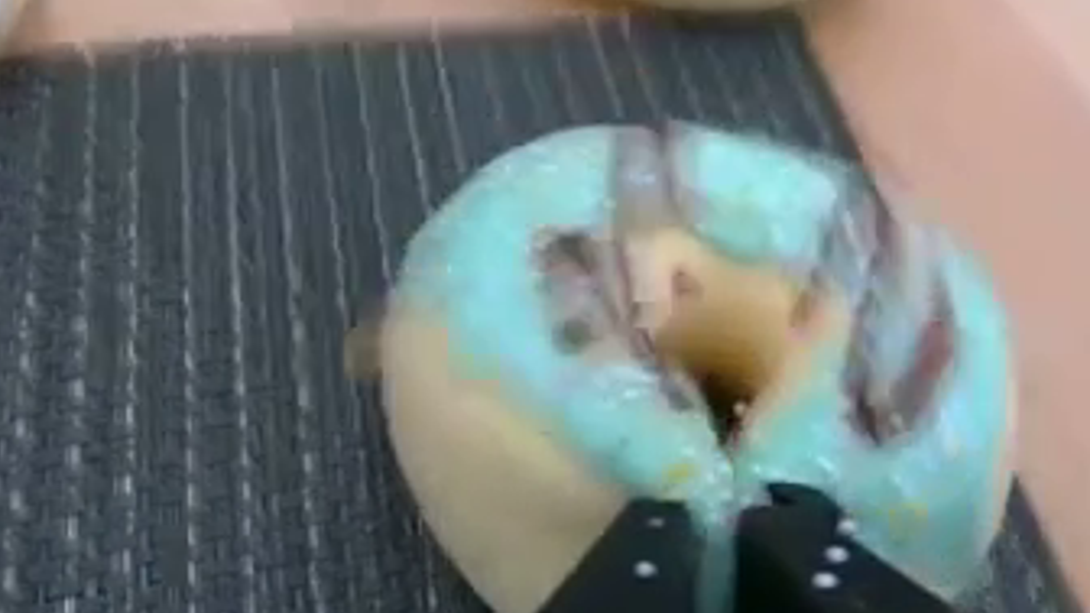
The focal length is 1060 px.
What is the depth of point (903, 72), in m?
0.190
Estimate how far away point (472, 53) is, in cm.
18.0
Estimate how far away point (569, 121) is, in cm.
17.3
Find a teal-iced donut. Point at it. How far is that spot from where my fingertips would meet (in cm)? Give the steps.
Where the fingertips would meet: at (710, 526), depth ≈ 10.9 cm
Teal-iced donut: at (562, 264), depth ≈ 12.2 cm
Ahead = object depth - fingertip depth = 12.2 - 10.9 = 1.3 cm
Right of the fingertips ≈ -1.6 cm
Down from the fingertips ≈ -2.8 cm
Distance = sqrt(ahead^2 + right^2 + down^2) = sqrt(1.3^2 + (-1.6)^2 + (-2.8)^2) = 3.5 cm
